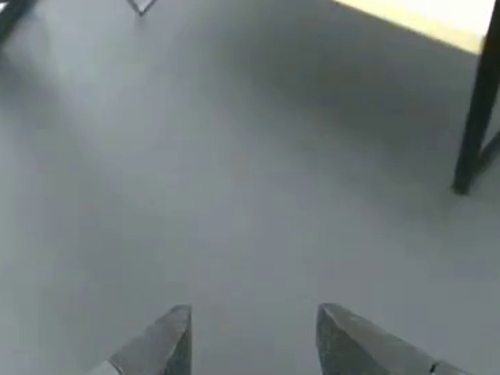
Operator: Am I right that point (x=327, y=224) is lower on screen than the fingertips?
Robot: no
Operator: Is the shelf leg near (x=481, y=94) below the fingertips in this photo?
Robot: no
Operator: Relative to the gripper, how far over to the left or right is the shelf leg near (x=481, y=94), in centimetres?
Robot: right 10.9
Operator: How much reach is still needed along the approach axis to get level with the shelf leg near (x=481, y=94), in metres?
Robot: 0.109
